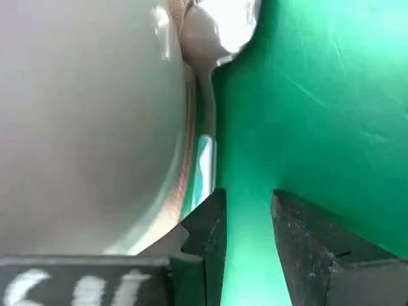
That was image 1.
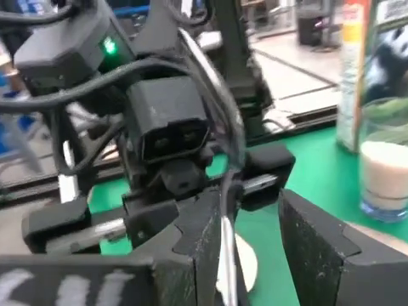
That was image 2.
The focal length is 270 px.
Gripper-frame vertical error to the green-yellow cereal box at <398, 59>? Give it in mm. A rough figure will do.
In the tool frame, the green-yellow cereal box at <398, 59>'s up/down displacement from the approach line is 46 mm up.
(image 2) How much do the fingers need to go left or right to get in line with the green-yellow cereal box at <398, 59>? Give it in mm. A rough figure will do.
Lining my fingers up with the green-yellow cereal box at <398, 59> takes a sideways move of 259 mm right.
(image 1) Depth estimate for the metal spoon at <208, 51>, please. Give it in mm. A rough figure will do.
The metal spoon at <208, 51> appears at a camera distance of 106 mm.
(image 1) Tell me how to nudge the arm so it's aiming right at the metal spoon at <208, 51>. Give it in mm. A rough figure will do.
The planar move that aligns the end effector with the metal spoon at <208, 51> is 17 mm left and 56 mm up.
